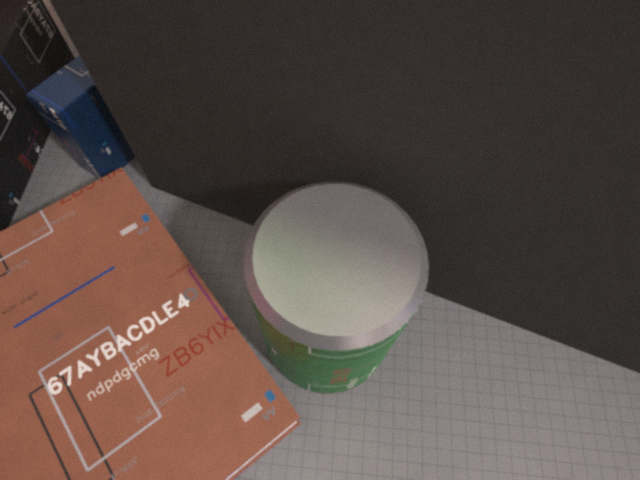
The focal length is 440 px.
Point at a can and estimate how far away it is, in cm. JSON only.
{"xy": [333, 282], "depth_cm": 16.8}
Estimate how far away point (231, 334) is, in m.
0.23
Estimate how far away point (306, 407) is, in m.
0.25
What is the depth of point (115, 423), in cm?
21.3
